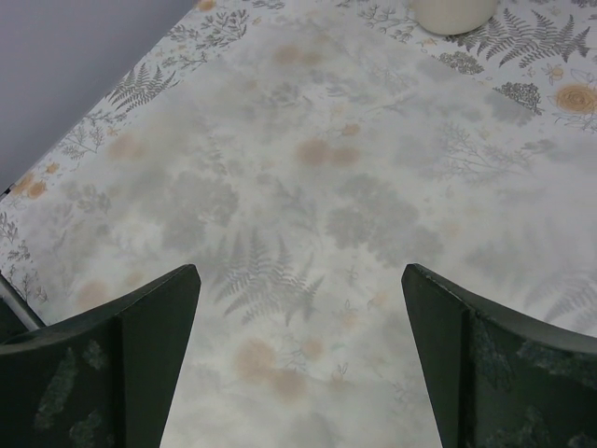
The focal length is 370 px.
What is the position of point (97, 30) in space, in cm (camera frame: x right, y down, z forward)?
(-33.7, -32.5, 59.4)

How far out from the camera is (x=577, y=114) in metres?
0.37

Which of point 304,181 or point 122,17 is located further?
point 122,17

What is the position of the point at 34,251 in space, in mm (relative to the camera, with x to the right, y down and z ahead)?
(-347, 31, 469)

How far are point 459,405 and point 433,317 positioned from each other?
0.03m

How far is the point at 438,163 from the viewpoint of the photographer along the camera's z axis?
385 mm

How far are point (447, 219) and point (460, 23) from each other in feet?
0.85

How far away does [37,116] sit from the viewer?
584mm

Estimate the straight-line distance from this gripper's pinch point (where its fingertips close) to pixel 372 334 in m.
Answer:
0.20

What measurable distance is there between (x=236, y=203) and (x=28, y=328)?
282mm

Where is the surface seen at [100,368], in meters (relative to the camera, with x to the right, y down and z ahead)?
(-0.044, 0.031, 0.079)

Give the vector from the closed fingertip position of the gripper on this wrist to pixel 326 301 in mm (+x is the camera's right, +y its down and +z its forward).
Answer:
(25, 51, 201)

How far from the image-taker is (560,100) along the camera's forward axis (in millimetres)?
385

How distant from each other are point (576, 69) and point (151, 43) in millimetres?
659

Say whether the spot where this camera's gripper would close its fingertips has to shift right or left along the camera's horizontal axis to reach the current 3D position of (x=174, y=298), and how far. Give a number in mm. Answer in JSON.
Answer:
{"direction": "left", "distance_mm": 42}

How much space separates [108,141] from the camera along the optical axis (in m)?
0.53

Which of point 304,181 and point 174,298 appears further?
point 304,181

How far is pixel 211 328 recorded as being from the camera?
0.36m

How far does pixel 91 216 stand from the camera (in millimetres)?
471

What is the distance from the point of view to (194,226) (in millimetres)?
424

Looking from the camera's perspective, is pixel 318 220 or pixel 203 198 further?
pixel 203 198

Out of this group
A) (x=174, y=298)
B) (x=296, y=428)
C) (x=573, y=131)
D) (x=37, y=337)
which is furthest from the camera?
(x=573, y=131)

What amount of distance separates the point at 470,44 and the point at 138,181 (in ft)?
1.50

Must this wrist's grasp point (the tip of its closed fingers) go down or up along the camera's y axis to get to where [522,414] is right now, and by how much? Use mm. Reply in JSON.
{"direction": "down", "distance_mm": 16}

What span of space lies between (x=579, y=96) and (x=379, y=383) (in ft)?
1.19

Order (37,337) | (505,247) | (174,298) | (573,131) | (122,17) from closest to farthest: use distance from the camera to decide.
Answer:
1. (37,337)
2. (174,298)
3. (505,247)
4. (573,131)
5. (122,17)

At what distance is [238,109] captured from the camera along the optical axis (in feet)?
1.61
